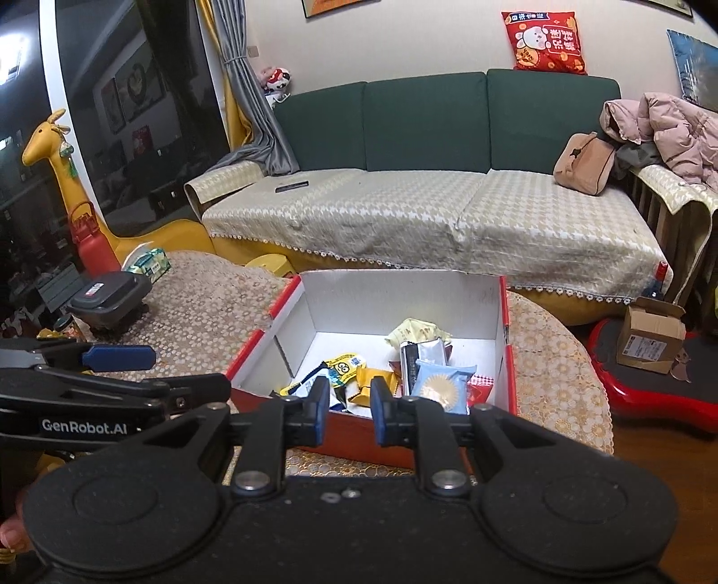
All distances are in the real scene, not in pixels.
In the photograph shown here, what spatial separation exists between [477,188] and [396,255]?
0.41m

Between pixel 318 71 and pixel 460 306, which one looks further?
pixel 318 71

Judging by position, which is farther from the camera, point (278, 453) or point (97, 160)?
point (97, 160)

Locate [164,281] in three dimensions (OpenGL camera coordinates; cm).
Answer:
(-51.4, 6.6, -80.8)

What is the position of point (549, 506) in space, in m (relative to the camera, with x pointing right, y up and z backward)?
(0.034, -0.035, -0.043)

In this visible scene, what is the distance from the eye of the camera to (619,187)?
3.106ft

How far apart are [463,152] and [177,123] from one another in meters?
1.84

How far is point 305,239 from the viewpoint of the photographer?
1268 millimetres

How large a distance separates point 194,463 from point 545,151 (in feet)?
4.97

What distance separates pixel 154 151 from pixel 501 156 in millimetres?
2059

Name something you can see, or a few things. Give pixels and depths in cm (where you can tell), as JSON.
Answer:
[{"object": "red board", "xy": [628, 395], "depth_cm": 62.1}, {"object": "green tissue pack", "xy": [151, 265], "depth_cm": 80.0}, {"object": "light blue cookie packet", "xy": [442, 387], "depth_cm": 28.7}, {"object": "black case", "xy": [110, 297], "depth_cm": 57.5}, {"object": "cardboard carton", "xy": [651, 342]}]

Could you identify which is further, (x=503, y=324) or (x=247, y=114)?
(x=247, y=114)

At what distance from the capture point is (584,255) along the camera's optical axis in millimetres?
758

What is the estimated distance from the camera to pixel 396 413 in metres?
0.10

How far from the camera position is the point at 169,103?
1703 mm

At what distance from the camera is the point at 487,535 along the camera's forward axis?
0.136 ft

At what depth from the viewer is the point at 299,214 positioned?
1.23m

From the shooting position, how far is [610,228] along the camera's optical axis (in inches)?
28.46
